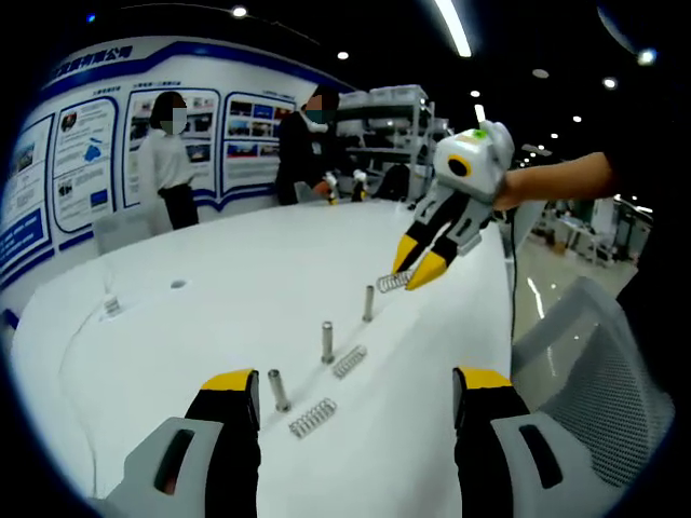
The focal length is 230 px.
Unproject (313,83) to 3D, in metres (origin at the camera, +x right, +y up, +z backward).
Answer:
(-0.513, 2.414, -2.325)

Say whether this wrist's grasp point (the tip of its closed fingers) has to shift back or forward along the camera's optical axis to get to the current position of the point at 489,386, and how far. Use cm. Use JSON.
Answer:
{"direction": "back", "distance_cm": 3.9}

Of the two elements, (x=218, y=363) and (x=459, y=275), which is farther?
(x=459, y=275)

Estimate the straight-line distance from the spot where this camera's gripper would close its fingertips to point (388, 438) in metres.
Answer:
0.13

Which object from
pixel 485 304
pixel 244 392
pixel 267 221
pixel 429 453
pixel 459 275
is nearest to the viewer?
pixel 244 392

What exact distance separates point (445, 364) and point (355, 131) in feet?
12.02

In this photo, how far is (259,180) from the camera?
90.20 inches

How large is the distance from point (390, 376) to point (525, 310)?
2188 mm

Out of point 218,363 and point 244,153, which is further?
point 244,153

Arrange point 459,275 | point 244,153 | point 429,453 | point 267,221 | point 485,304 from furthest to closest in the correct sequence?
point 244,153 → point 267,221 → point 459,275 → point 485,304 → point 429,453

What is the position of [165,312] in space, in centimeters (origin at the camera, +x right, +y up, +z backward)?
(-33.4, -8.6, -30.4)

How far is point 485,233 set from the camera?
100.3 centimetres

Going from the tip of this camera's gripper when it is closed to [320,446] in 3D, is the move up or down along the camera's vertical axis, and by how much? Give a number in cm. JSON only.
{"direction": "down", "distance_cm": 10.9}

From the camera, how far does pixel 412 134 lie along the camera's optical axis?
6.231 ft

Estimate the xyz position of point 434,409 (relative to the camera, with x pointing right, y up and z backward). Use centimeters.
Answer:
(8.9, -15.8, -20.1)

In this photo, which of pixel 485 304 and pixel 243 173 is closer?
pixel 485 304

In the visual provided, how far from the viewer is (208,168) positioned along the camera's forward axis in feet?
5.72

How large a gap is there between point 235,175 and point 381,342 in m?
2.35

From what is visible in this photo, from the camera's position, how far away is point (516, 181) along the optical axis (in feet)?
0.72

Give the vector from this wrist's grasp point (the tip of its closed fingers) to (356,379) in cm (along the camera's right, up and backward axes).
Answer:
(0.2, -7.5, -12.7)

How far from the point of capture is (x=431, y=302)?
406mm

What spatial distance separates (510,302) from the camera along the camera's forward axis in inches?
15.99

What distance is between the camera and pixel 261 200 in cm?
240.6

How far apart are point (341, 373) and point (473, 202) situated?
24.8 centimetres

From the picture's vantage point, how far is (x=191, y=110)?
1.33 metres

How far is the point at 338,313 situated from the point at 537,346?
12.67 inches

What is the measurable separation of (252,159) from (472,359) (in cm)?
255.0
